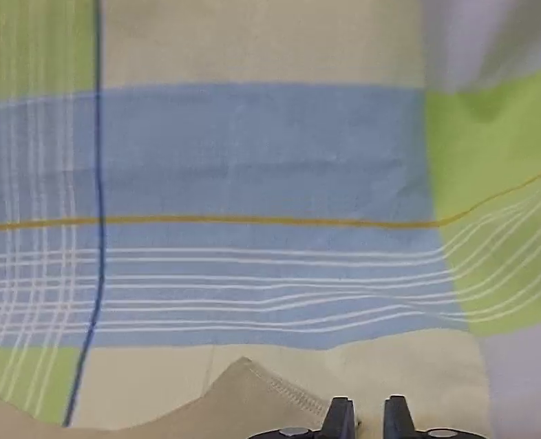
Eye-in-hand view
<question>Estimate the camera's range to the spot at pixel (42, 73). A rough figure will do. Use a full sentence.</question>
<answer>In this image, the depth of the spot at pixel (42, 73) is roughly 267 mm.</answer>
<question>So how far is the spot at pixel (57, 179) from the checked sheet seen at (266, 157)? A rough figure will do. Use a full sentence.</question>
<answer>The distance of the spot at pixel (57, 179) from the checked sheet seen at (266, 157) is about 120 mm.</answer>
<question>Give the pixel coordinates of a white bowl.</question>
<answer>The camera can't see the white bowl from here.</answer>
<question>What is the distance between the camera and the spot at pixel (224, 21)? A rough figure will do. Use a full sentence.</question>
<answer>The z-distance from the camera to the spot at pixel (224, 21) is 256 mm.</answer>
